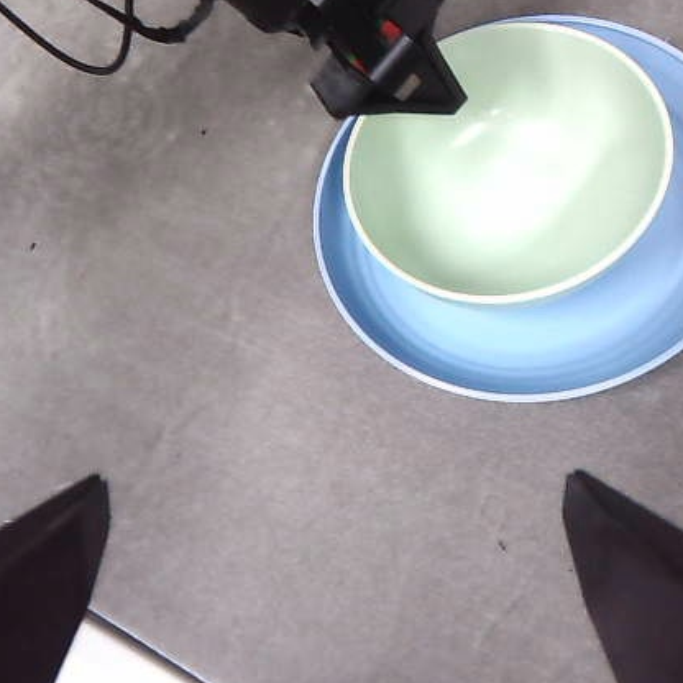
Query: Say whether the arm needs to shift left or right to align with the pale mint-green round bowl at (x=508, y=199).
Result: right
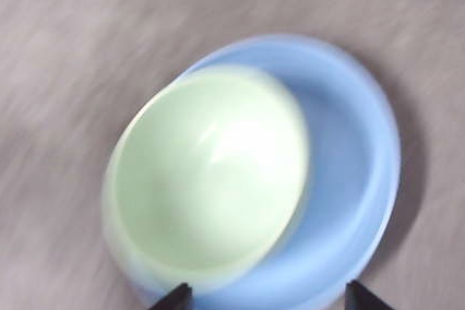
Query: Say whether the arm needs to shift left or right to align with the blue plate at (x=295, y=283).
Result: right
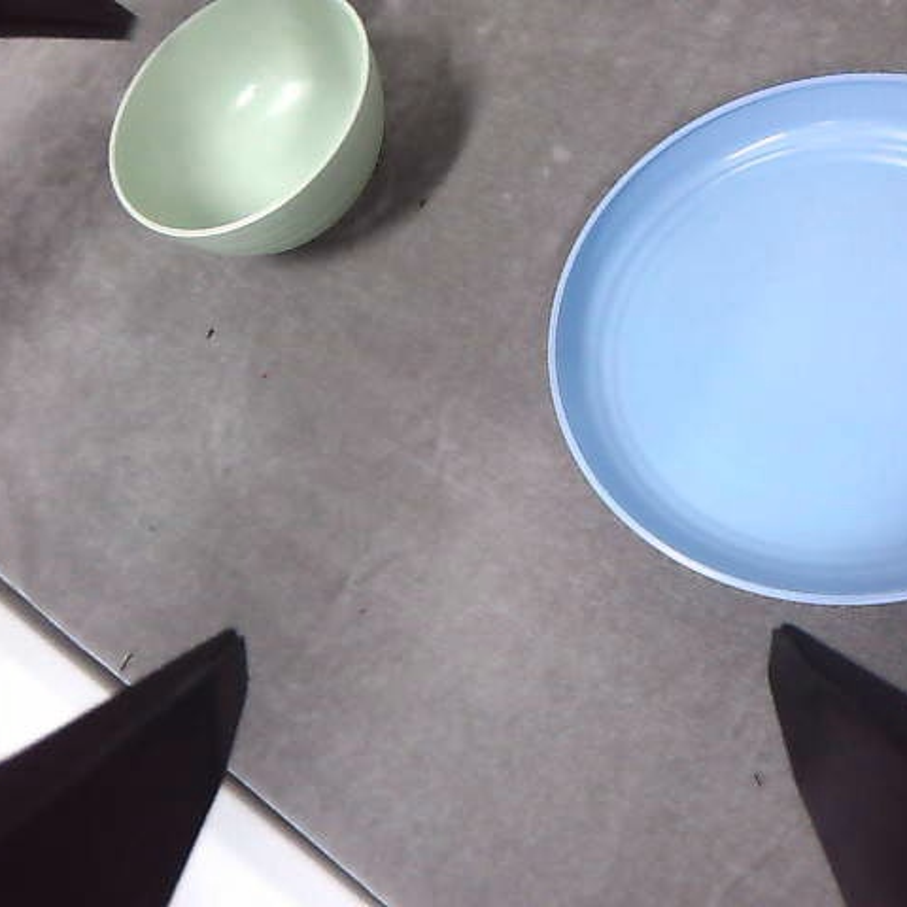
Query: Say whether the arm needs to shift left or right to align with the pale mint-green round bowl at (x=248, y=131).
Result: left
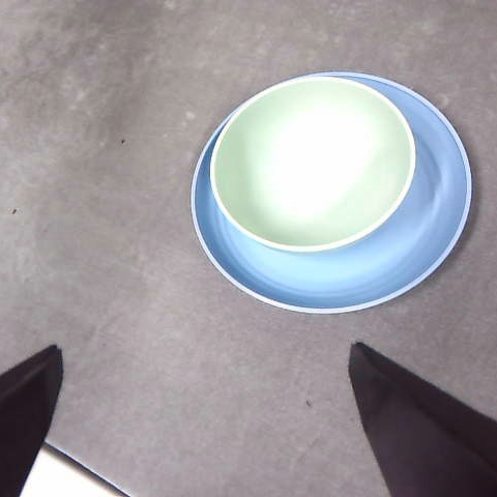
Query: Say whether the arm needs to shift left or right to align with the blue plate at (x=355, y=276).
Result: right
